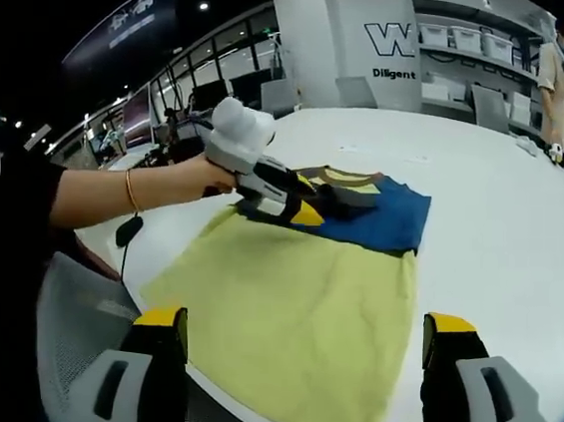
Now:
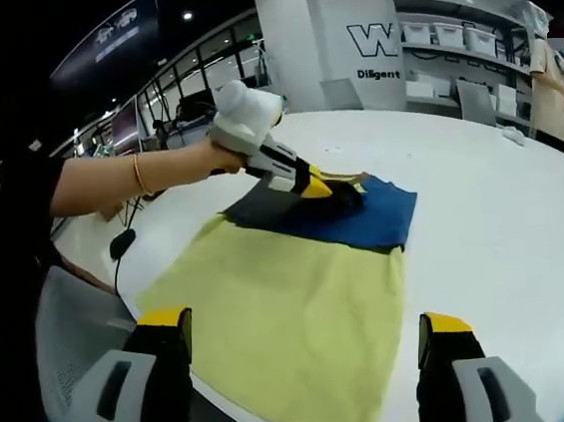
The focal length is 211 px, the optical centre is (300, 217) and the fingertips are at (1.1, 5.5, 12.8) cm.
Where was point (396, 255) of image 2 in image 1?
[409, 259]
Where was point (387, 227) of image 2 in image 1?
[401, 230]
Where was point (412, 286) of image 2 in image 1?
[423, 290]
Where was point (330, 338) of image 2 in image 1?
[337, 340]
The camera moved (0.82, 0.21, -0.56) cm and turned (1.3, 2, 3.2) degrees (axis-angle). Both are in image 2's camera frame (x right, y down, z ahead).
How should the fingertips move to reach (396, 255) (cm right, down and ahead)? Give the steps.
Same point in image 1: (409, 259)
Lens distortion: too large to triangulate
Depth by eye ≈ 23.9 cm
Right of the camera ≈ 12.0 cm
Down from the camera ≈ 4.7 cm
From the fingertips = (right, down, depth) − fingertips = (12.0, 4.7, 23.9) − (1.1, 5.5, 12.8) = (10.9, -0.8, 11.1) cm
If I closed now, would that point be between the fingertips? no
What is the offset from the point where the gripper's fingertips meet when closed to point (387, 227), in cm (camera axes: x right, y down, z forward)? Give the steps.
Same point in image 1: (401, 230)
Lens distortion: small
Without the rotation = (401, 230) rotated by (-1.3, -2, -3.2) degrees = (393, 229)
Shift in x = 393 − 387 = 6 px, too small to triangulate
Depth by eye ≈ 28.5 cm
Right of the camera ≈ 12.6 cm
Down from the camera ≈ 1.3 cm
From the fingertips = (right, down, depth) − fingertips = (12.6, 1.3, 28.5) − (1.1, 5.5, 12.8) = (11.5, -4.2, 15.7) cm
If I closed now, would that point be between the fingertips? no
